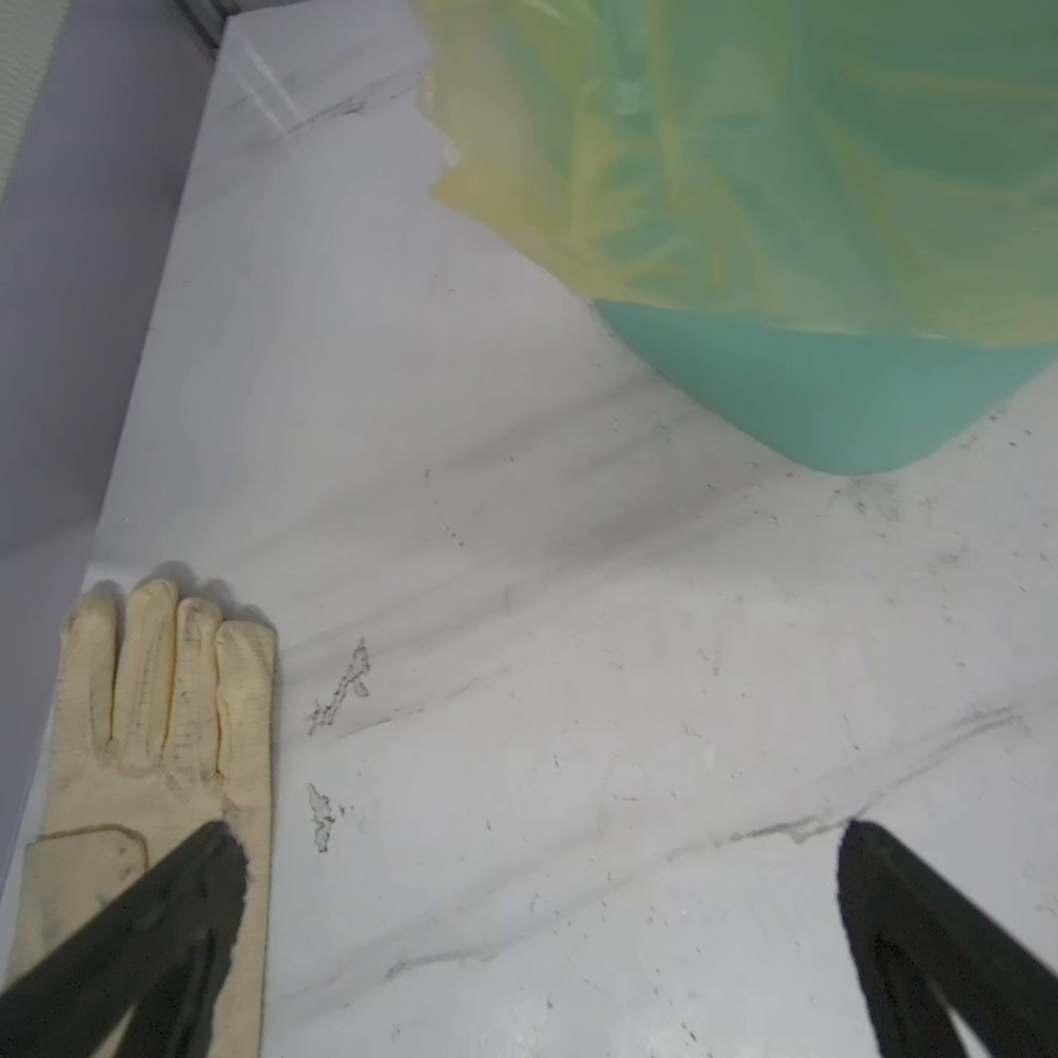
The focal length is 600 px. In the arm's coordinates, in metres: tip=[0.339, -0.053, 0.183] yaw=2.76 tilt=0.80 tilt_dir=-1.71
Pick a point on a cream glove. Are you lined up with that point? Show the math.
Cream glove: pixel (162, 715)
Going straight down, the gripper lands at: (635, 778)
Gap right in the image ≈ -0.229 m
Gap up in the image ≈ 0.026 m
Image right, in the arm's axes = (cos(yaw), sin(yaw)) = (cos(2.76), sin(2.76)) = (-0.928, 0.372)
Image up, in the arm's axes = (-sin(yaw), cos(yaw)) = (-0.372, -0.928)
Move = gap right * image right + gap up * image up = -0.229 * (-0.928, 0.372) + 0.026 * (-0.372, -0.928) = (0.203, -0.109) m
Goal = tip + move = (0.339, -0.053) + (0.203, -0.109) = (0.542, -0.162) m
Length of the move = sqrt(0.203^2 + (-0.109)^2) = 0.230 m
Lined up (within 0.02 m)? 0.230 >= 0.02, so no
